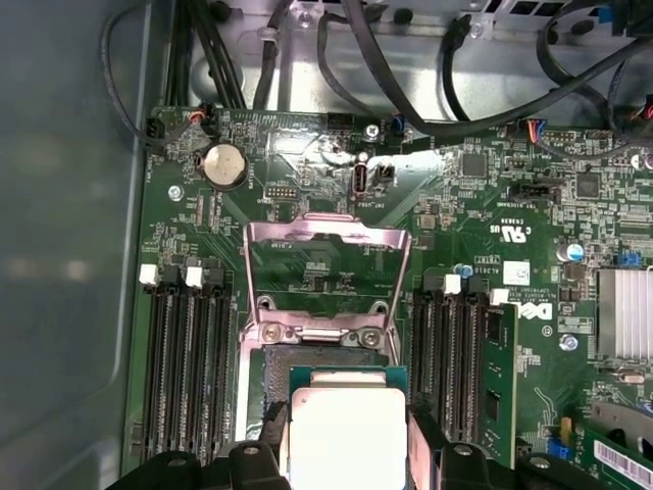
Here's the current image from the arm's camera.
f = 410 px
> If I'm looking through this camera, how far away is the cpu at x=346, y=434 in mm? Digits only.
148
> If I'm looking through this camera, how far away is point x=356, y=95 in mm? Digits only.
218
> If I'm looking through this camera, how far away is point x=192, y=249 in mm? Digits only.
196
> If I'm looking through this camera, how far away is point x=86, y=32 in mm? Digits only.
147
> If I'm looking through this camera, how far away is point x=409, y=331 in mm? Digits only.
194
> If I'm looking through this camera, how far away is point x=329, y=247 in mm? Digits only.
198
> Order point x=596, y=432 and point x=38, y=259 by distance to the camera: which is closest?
point x=38, y=259
